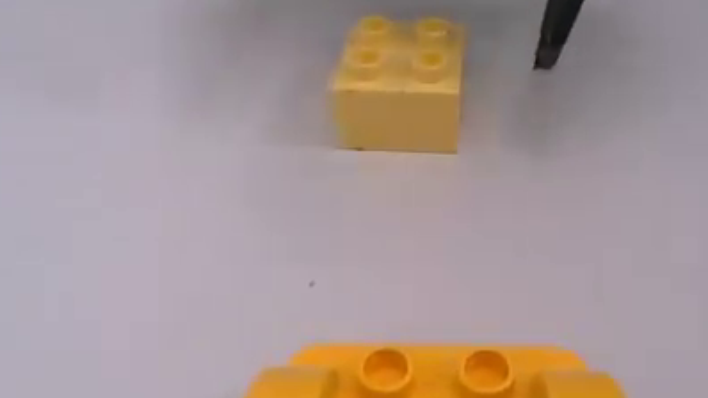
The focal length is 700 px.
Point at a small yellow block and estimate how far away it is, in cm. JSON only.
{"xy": [397, 82], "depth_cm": 17.3}
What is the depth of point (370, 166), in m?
0.182
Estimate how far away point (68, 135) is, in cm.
19.2
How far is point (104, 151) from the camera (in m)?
0.188
